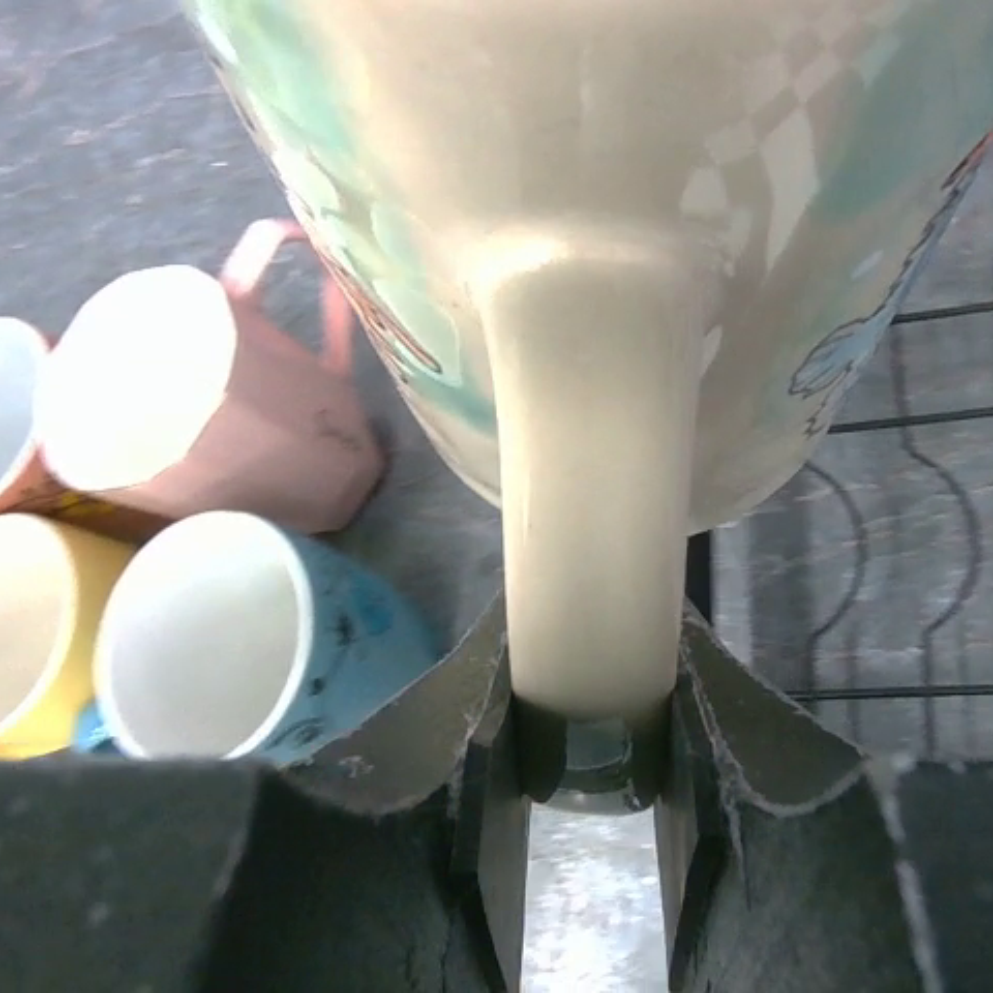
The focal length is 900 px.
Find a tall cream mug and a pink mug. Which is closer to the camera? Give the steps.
Tall cream mug: pixel (623, 191), depth: about 6.7 cm
Pink mug: pixel (245, 454), depth: about 30.6 cm
Compare the depths: 6.7 < 30.6
Answer: tall cream mug
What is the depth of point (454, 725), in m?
0.086
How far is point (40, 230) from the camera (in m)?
0.525
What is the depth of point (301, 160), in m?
0.075
